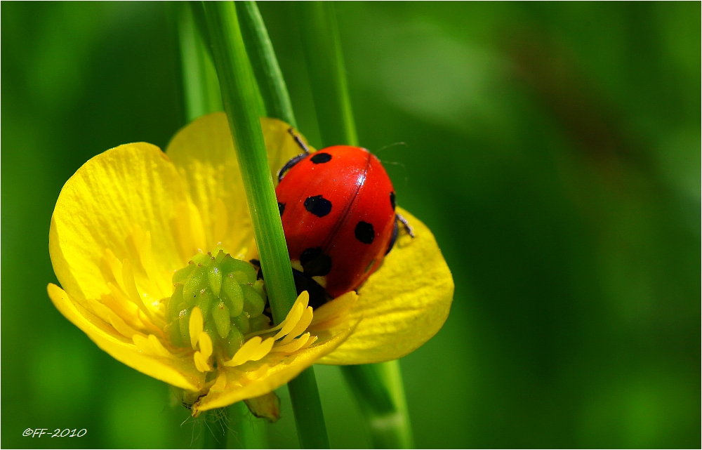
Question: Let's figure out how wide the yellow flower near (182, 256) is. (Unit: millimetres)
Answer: 16 millimetres

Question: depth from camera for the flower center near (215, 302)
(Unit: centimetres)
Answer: 3.9 centimetres

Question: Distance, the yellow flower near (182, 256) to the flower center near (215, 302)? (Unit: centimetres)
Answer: 0.4 centimetres

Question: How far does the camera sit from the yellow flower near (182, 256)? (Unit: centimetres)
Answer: 4.2 centimetres

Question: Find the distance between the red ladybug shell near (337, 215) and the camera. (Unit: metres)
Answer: 0.042 metres

